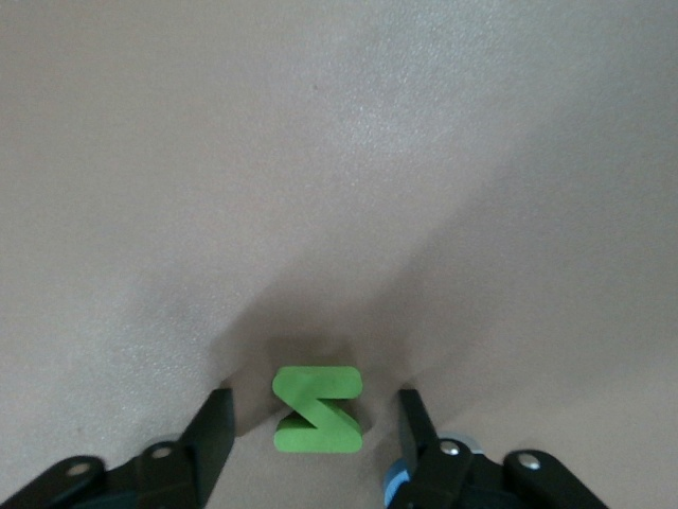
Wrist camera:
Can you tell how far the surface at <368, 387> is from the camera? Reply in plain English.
Somewhere near 15.3 cm.
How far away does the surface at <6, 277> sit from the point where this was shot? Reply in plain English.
I'd say 15.2 cm.
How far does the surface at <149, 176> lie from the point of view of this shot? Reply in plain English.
It's 14.7 cm away.
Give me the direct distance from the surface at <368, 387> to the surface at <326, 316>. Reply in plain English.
Roughly 3.1 cm in a straight line.
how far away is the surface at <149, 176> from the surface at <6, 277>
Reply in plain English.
Roughly 6.7 cm in a straight line.
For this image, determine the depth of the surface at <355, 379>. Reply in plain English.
About 14.5 cm.
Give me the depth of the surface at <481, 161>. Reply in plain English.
The depth is 14.3 cm.
